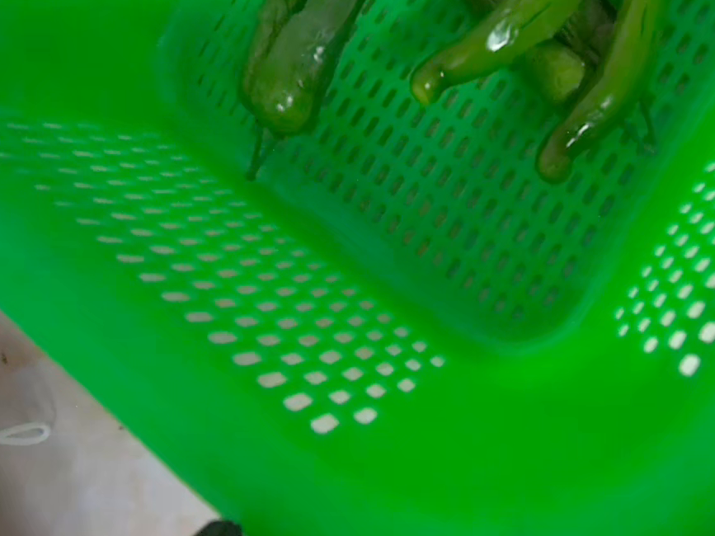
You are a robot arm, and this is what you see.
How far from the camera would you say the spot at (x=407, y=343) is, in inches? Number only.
6.3
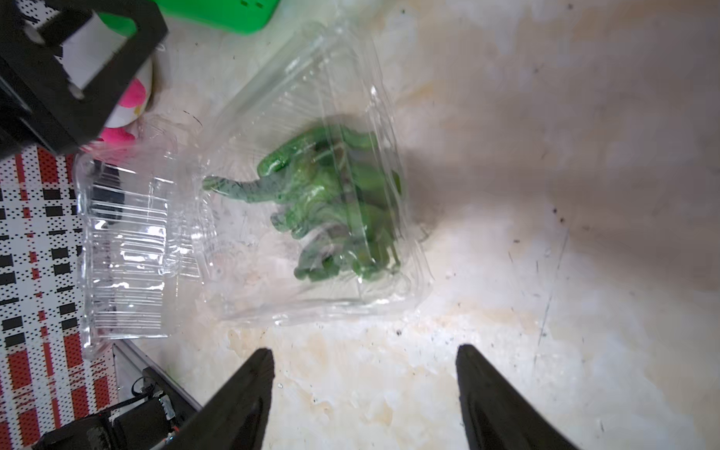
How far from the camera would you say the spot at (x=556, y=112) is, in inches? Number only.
5.1
